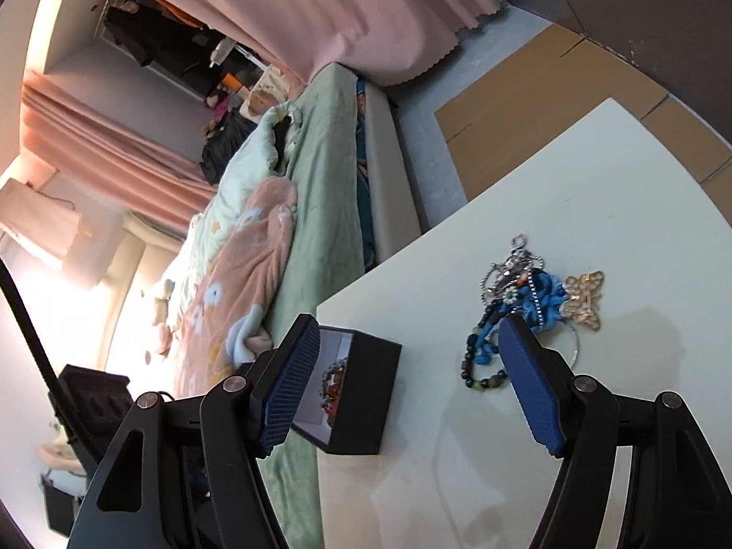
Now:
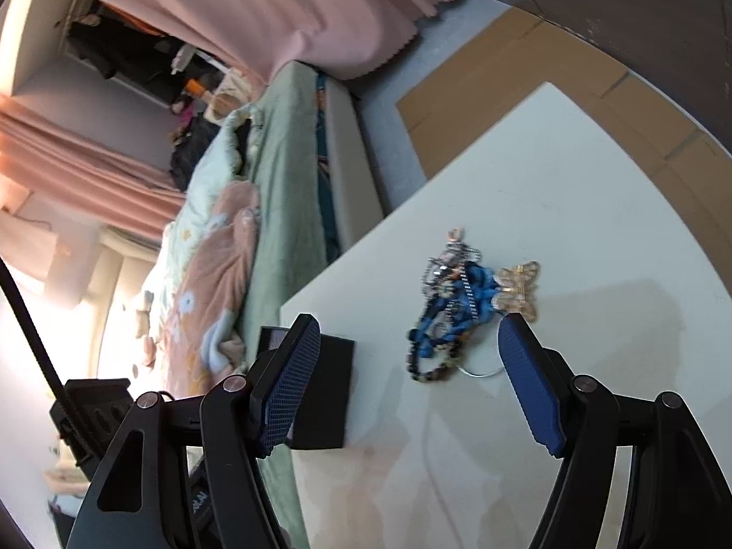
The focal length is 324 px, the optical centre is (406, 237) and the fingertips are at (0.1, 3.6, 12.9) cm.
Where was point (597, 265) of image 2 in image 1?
[659, 277]
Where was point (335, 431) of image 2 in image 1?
[372, 436]
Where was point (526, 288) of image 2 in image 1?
[591, 297]
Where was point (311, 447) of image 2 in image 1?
[346, 452]
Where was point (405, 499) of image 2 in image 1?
[442, 510]
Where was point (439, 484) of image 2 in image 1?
[481, 495]
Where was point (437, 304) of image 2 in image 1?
[498, 310]
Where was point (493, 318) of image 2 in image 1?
[557, 326]
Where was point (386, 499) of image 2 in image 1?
[421, 509]
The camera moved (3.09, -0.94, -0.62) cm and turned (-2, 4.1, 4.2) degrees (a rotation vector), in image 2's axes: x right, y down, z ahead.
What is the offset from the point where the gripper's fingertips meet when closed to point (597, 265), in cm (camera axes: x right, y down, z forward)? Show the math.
Same point in image 1: (659, 277)
Lens distortion: too large to triangulate
Estimated depth ≈ 17.5 cm
Right of the camera ≈ 11.9 cm
Down from the camera ≈ 1.7 cm
Offset = (right, down, depth) − fingertips = (11.9, 1.7, 17.5) − (0.1, 3.6, 12.9) = (11.8, -1.9, 4.6) cm
If I closed now, would that point be between the fingertips? no
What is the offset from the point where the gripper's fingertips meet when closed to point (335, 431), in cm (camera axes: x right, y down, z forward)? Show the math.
Same point in image 1: (372, 436)
Lens distortion: too large to triangulate
Estimated depth ≈ 26.2 cm
Right of the camera ≈ -6.7 cm
Down from the camera ≈ 18.4 cm
Offset = (right, down, depth) − fingertips = (-6.7, 18.4, 26.2) − (0.1, 3.6, 12.9) = (-6.8, 14.8, 13.3) cm
If I closed now, would that point be between the fingertips? no
